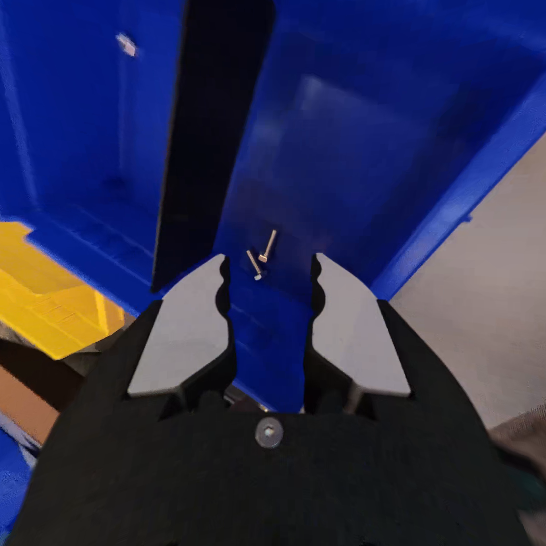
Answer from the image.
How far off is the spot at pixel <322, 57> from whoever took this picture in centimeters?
The depth is 14.4 cm.
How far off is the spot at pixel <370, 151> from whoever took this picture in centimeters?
The depth is 15.5 cm.
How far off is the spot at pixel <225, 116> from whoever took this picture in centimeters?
The depth is 14.9 cm.
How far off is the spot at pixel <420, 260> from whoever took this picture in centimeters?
The depth is 12.6 cm.
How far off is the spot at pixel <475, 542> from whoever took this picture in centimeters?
The depth is 3.6 cm.
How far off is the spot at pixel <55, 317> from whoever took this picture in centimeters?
The depth is 30.1 cm.
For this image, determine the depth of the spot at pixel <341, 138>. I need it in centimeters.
15.9 cm.
